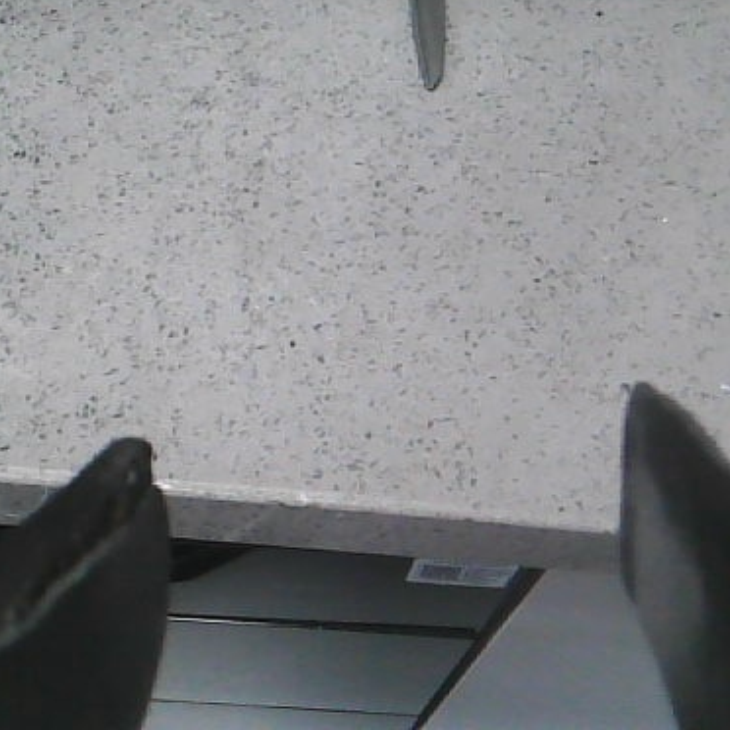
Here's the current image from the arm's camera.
Input: For a straight-on approach to the dark scissors blade seen at (428, 2), what lateral and vertical repositioning does the gripper need first? Give it in inches.
Output: Right: 0.5 inches / up: 0.9 inches.
Input: Does the TCP fall short of the dark scissors blade seen at (428, 2) after 30 inches along its heading? Answer yes or no.
Output: No.
